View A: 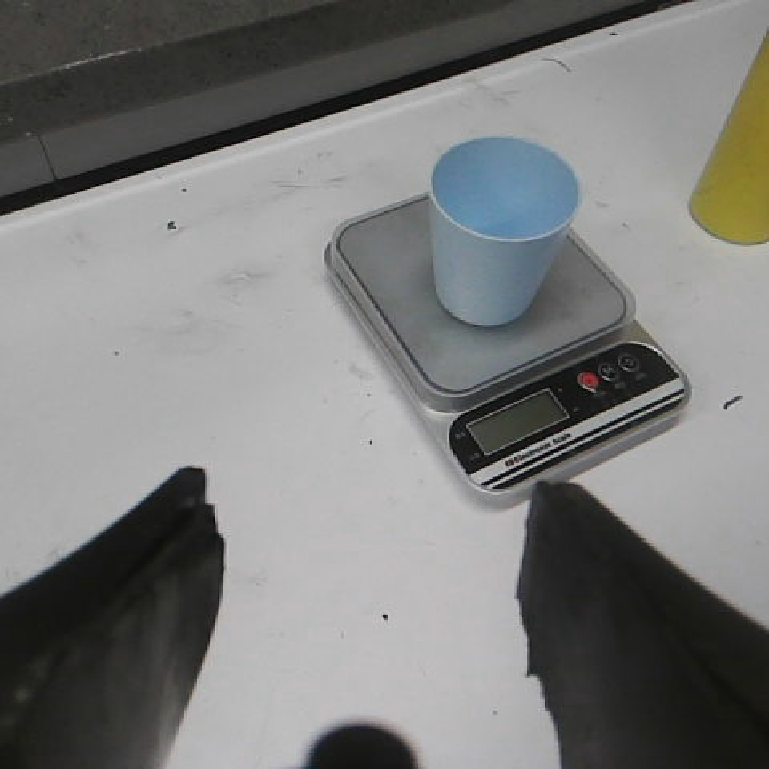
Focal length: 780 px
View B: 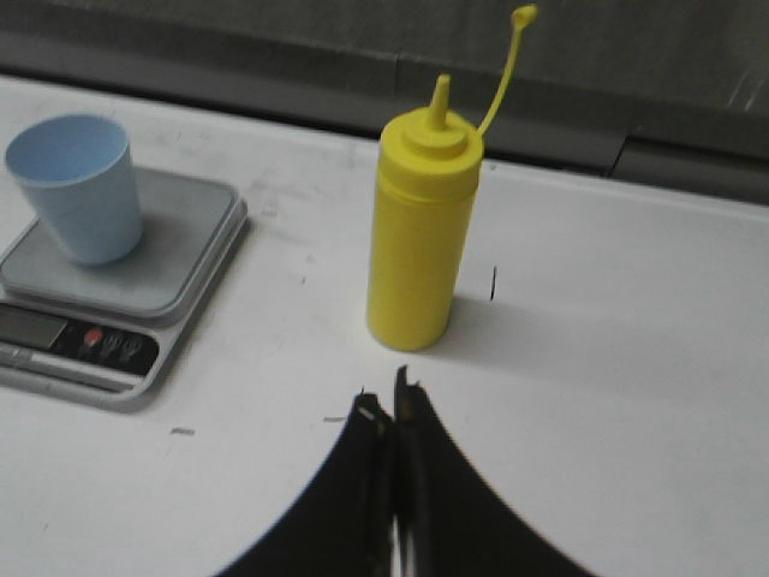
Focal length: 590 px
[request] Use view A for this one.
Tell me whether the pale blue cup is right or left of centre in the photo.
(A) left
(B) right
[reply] (B) right
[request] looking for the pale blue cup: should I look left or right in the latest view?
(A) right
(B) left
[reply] (B) left
